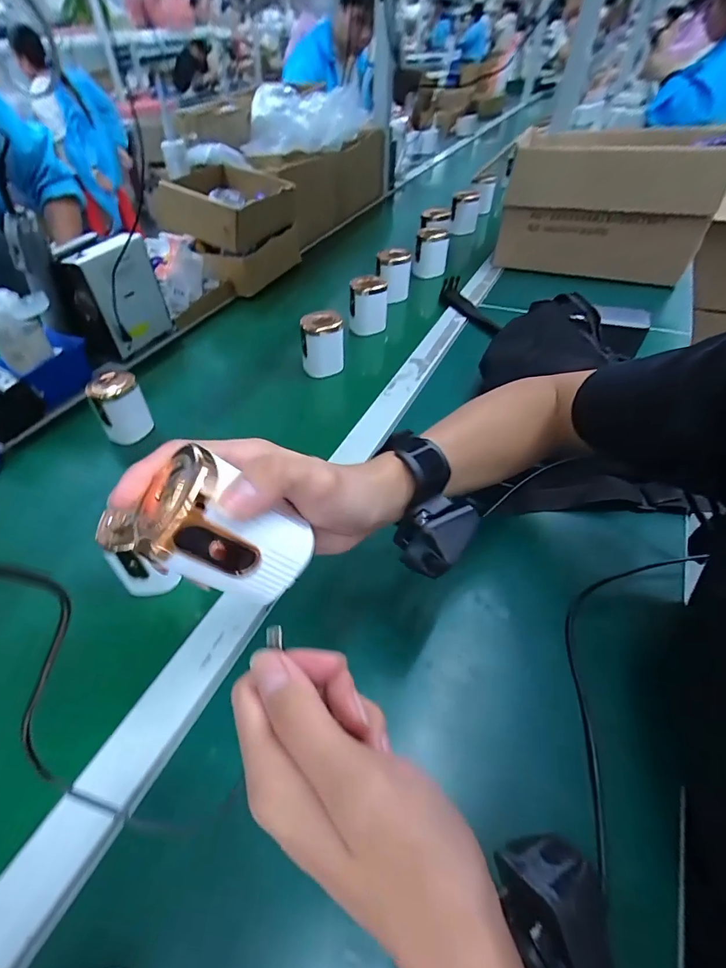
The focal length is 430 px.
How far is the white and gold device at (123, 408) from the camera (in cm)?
55.2
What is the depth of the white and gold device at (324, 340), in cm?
60.6
